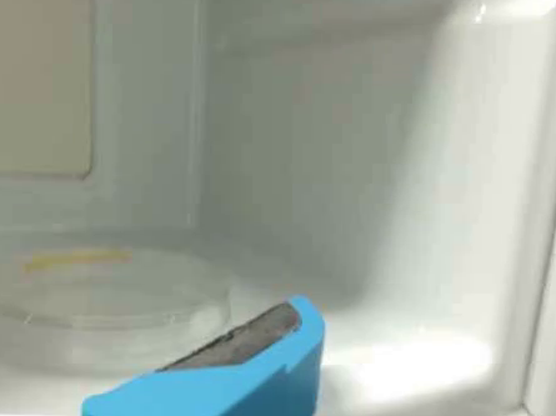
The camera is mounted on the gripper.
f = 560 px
Does the white chamber @ column 332, row 131 lie farther from the camera than pixel column 178, row 46? no
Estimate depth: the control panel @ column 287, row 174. control panel not visible
